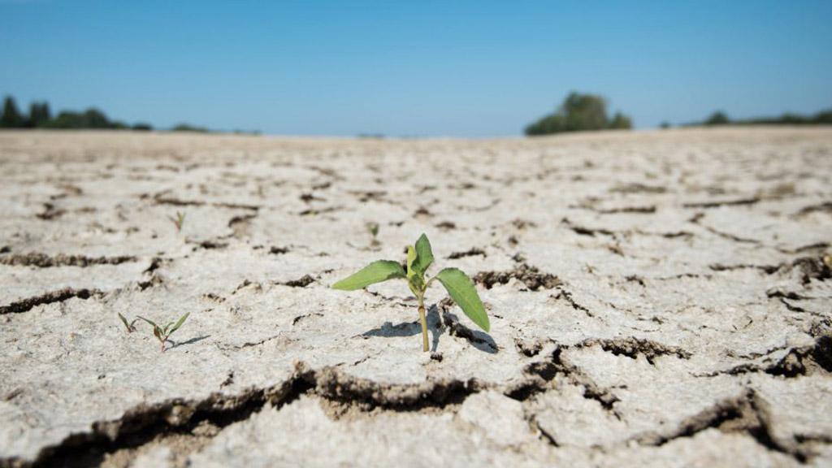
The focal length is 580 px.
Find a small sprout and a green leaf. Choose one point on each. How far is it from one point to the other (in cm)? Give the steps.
Small sprout: pixel (420, 284), depth ≈ 31.3 cm
Green leaf: pixel (371, 275), depth ≈ 29.1 cm
Gap in the image plane ≈ 2.5 cm
Depth gap = 31.3 - 29.1 = 2.2 cm
Total distance = √(gap in the image plane² + depth gap²) = √(2.5² + 2.2²) = 3.3 cm
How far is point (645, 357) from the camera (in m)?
0.317
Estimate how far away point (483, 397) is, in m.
0.277
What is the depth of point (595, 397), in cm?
28.0
